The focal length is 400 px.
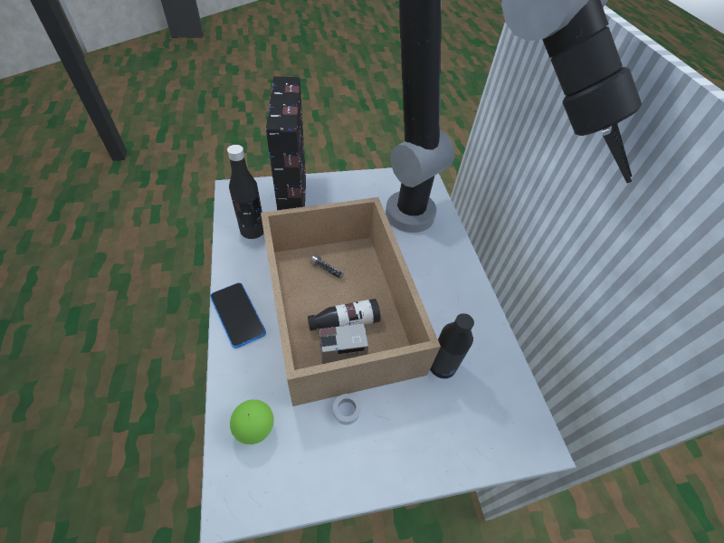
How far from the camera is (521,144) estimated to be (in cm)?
90.0

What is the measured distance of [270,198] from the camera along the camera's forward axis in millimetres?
1055

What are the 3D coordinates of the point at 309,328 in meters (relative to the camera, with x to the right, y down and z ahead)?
(-0.102, 0.111, 0.796)

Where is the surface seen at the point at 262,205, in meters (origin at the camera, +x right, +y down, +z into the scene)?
(-0.254, -0.168, 1.037)

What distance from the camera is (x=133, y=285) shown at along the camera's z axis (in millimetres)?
1813

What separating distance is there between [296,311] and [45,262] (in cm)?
166.4

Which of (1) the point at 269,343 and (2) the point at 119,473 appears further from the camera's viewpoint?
(2) the point at 119,473

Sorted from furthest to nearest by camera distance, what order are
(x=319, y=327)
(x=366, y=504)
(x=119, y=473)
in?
(x=119, y=473) → (x=319, y=327) → (x=366, y=504)

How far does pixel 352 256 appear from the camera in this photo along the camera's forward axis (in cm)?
94.8

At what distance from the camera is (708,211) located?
517 mm

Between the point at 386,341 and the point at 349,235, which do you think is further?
the point at 349,235

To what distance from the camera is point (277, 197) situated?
2.921 feet

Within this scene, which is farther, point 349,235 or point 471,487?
point 349,235

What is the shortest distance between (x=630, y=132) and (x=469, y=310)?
0.43 metres

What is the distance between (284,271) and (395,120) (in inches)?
84.61

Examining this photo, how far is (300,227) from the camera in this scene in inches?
35.41

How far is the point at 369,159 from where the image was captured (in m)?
2.48

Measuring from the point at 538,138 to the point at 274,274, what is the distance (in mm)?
606

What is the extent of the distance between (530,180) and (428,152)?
0.772 feet

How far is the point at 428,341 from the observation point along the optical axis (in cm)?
69.1

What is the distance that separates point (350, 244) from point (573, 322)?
1.653 ft

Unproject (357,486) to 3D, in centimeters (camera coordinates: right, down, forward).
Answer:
(-0.7, 34.9, 65.6)

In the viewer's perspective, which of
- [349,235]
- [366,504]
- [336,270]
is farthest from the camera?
[349,235]
